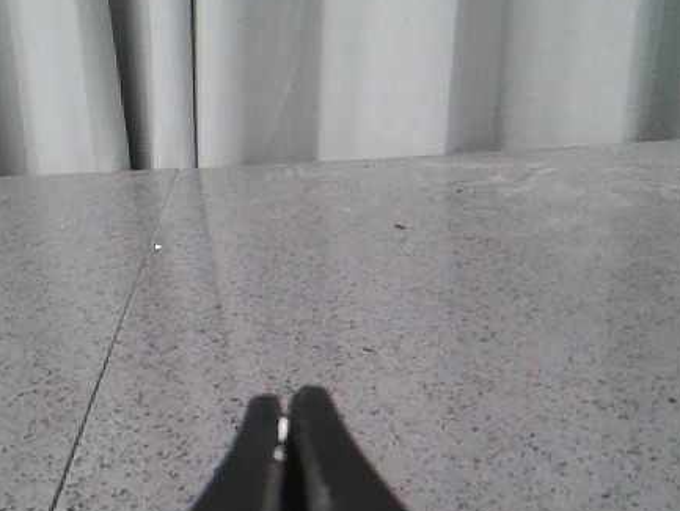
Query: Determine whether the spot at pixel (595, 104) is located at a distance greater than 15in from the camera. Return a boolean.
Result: true
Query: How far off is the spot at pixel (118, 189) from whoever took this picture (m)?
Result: 0.626
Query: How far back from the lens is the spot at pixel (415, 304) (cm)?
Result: 40.9
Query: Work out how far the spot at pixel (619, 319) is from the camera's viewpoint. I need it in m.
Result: 0.388
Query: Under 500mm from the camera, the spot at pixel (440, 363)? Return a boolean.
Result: true
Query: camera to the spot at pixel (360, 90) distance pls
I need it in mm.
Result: 691
